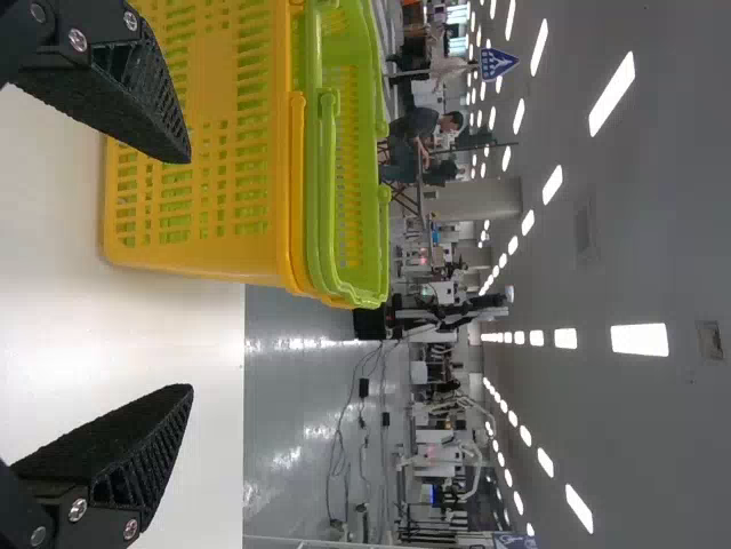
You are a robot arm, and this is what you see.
Input: Camera distance of the yellow basket at [200, 189] in m? Roughly is fine. Leave out the unit.
Output: 0.35
Input: Camera distance of the spot at [628, 188] in m? Roughly is fine. Leave out the unit.
Output: 4.18
Input: Camera distance of the spot at [26, 451] in m? Roughly is fine. Leave out the unit.
Output: 0.32
